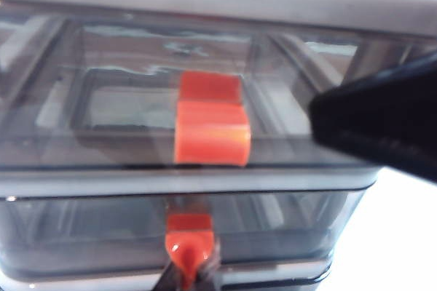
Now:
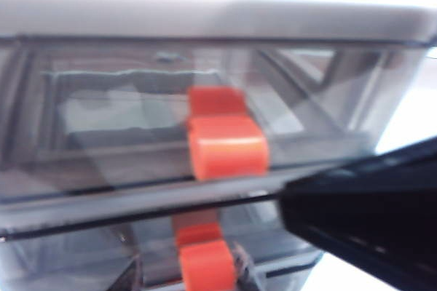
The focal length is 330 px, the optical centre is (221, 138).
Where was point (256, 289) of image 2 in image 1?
on the gripper
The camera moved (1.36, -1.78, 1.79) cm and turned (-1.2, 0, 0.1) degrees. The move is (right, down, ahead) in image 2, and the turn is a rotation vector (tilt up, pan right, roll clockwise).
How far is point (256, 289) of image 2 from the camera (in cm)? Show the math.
Match in image 1: it moves with the camera, so can't triangulate
Depth ~ 8.2 cm
